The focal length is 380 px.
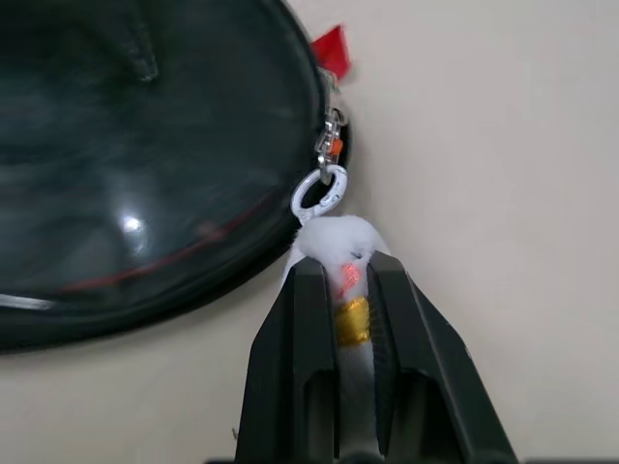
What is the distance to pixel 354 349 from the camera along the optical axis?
78 millimetres

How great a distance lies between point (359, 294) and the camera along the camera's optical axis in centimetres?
8.4

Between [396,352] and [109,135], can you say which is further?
[109,135]

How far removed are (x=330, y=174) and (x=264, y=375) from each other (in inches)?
3.01

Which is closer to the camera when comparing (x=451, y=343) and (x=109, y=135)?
(x=451, y=343)

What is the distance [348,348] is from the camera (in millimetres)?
78

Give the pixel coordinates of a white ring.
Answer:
(319, 193)

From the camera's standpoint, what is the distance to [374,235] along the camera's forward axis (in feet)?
0.318

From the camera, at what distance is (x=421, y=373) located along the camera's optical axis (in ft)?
0.197

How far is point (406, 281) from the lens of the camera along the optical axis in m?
0.077

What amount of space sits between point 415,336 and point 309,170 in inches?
2.96

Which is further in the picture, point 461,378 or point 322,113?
point 322,113

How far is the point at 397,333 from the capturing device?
6.5 centimetres

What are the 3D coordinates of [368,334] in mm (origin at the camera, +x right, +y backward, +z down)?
(13, -79, 21)

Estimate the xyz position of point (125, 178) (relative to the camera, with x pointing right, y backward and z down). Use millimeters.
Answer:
(-58, -123, -17)

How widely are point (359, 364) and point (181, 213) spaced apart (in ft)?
0.244

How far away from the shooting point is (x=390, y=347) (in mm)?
64
